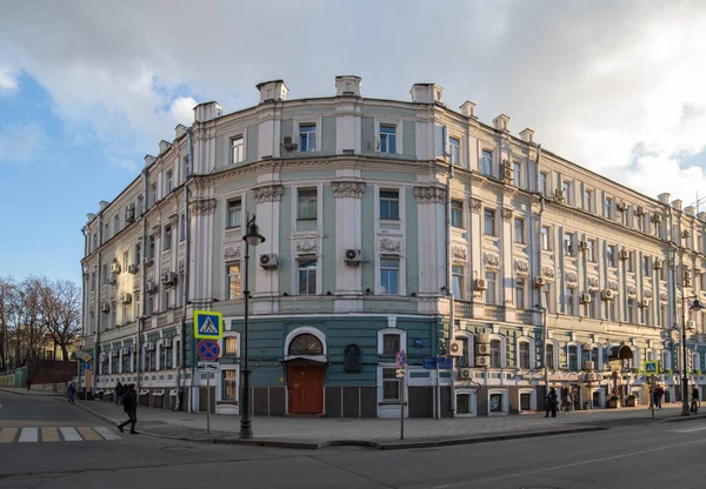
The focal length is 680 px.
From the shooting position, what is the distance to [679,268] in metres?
49.9

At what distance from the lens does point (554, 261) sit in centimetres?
3825

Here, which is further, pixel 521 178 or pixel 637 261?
pixel 637 261

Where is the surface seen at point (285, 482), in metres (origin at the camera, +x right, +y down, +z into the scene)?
(-1.17, 4.13, 11.73)

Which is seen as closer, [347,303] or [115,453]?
[115,453]

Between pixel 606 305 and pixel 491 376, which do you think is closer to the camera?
pixel 491 376

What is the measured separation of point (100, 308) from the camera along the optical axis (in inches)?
2036

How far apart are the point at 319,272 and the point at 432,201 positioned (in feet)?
20.1

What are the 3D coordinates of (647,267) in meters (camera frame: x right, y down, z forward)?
(20.36, 1.59, 46.72)

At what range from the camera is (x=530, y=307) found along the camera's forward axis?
35719 millimetres

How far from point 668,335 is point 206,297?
33.3 m

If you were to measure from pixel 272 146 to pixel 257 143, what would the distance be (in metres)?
1.06

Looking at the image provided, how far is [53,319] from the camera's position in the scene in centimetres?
7944

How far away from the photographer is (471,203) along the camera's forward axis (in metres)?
32.7

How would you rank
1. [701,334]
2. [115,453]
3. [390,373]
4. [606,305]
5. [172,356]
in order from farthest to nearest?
[701,334] → [606,305] → [172,356] → [390,373] → [115,453]

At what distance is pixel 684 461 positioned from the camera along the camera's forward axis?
46.5 feet

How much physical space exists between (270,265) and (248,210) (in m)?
3.14

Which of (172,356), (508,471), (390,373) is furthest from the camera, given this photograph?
(172,356)

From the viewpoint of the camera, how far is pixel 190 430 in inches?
861

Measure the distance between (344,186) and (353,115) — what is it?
3307 millimetres

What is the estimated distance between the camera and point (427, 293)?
1195 inches

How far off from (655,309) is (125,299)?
117 feet

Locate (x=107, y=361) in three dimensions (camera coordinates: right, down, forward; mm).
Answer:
(-17741, 8466, 48906)
